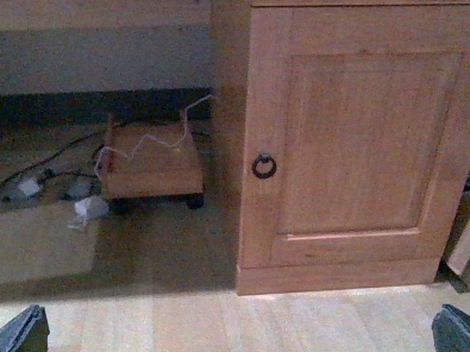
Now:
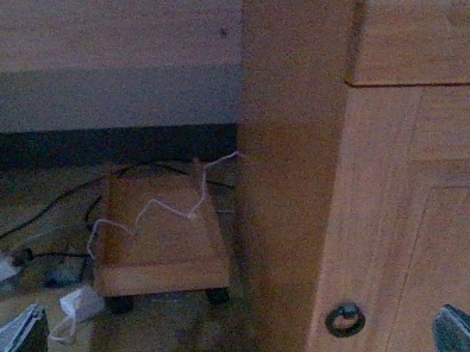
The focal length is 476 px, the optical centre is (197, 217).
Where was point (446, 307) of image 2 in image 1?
on the gripper
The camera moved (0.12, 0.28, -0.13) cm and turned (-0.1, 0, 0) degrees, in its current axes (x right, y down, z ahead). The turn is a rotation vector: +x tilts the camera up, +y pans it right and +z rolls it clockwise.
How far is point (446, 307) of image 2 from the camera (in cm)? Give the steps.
Match in image 1: it moves with the camera, so can't triangulate
Depth by eye ≈ 9.9 cm
